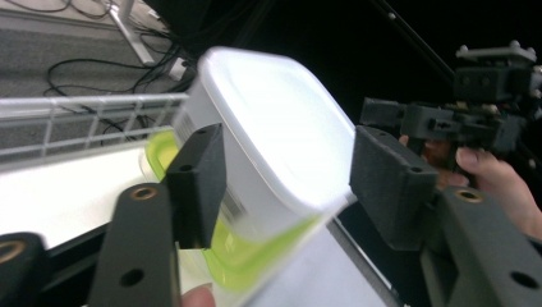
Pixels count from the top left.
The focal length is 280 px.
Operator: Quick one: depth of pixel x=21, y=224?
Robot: 15.8 centimeters.
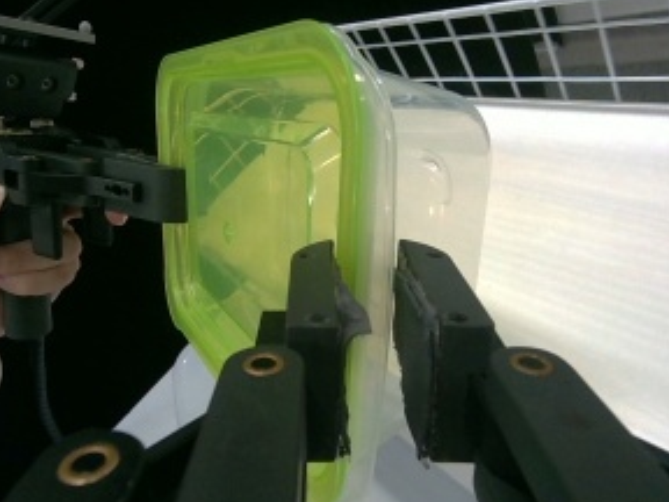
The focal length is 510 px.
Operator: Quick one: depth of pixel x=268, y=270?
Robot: 19.9 centimeters.
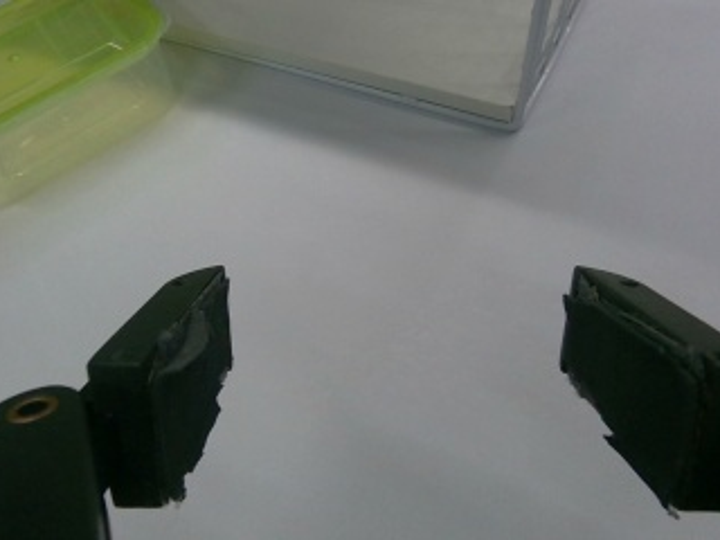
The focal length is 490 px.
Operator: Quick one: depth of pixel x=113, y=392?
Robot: 6.6 centimeters.
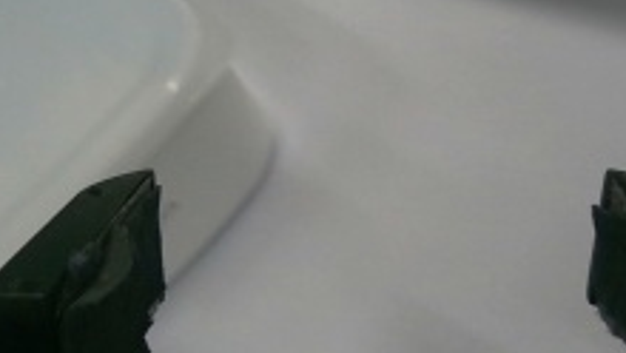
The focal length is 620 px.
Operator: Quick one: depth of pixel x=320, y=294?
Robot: 19.1 centimeters.
